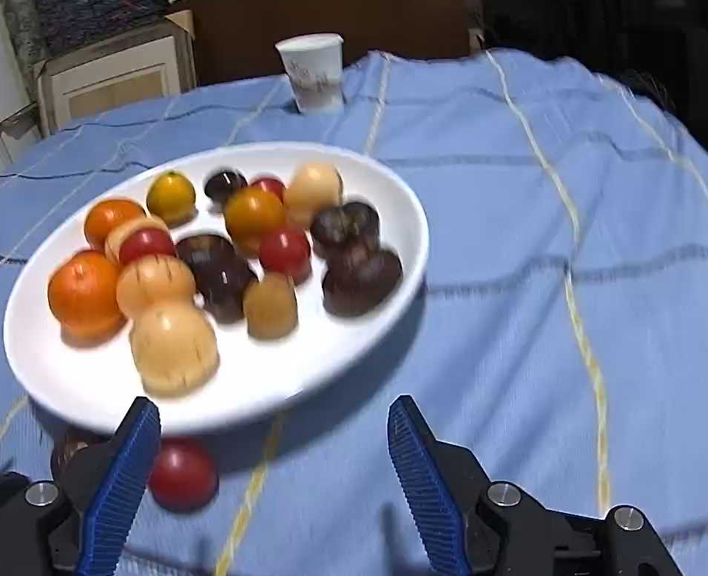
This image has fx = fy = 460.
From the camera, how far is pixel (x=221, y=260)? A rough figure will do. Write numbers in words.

Two hundred thirty-five millimetres.

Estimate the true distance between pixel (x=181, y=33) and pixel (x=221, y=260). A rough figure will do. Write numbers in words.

One thousand two hundred sixty-one millimetres.

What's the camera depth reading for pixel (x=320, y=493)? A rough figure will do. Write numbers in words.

One hundred sixty-eight millimetres.

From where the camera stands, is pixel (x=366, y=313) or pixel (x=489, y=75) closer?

Pixel (x=366, y=313).

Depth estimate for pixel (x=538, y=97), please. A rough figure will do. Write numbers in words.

Four hundred seventy-one millimetres.

